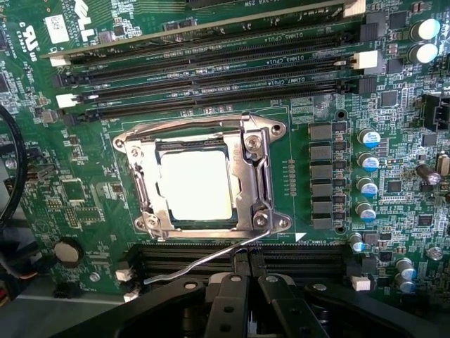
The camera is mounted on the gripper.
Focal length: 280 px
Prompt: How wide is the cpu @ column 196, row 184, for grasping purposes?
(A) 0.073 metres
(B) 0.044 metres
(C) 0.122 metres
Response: (B)

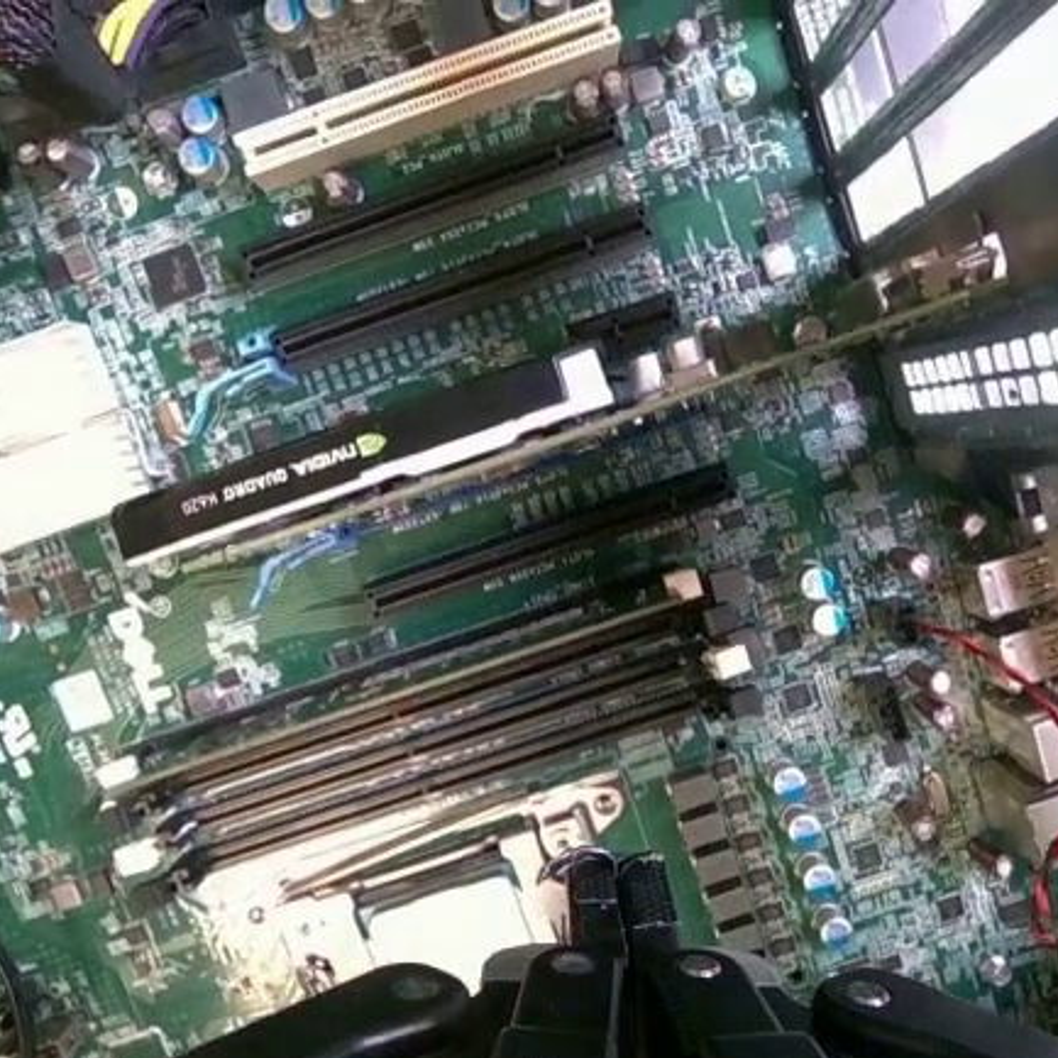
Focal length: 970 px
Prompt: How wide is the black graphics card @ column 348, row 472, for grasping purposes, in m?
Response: 0.011 metres

